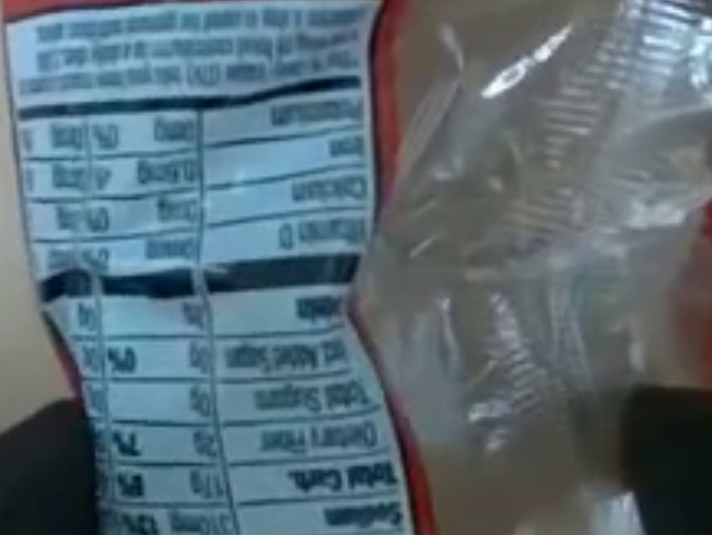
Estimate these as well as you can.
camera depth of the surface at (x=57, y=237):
90 mm
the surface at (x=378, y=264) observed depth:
93 mm
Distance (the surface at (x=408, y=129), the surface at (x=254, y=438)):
30 mm
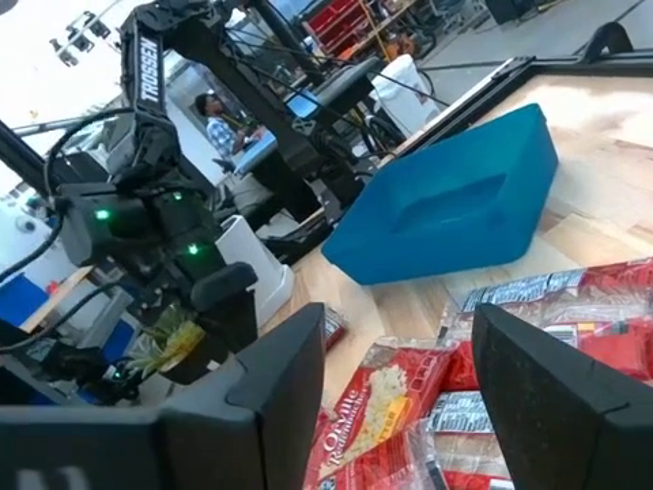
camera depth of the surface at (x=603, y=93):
530 mm
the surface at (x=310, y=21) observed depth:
4013 mm
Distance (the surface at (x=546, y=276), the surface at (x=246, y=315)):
297 mm
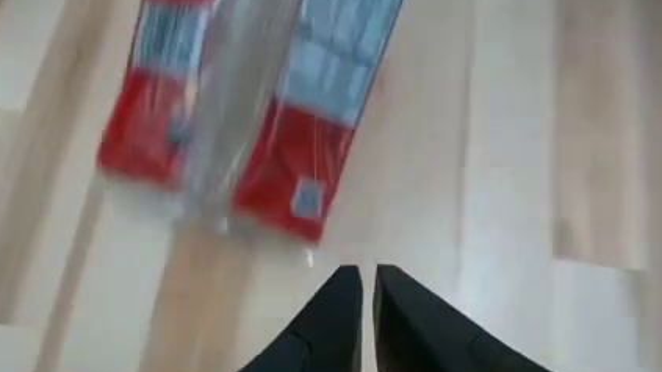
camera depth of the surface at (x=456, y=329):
74 mm
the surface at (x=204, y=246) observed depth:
224 mm
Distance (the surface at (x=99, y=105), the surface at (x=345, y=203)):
130 mm
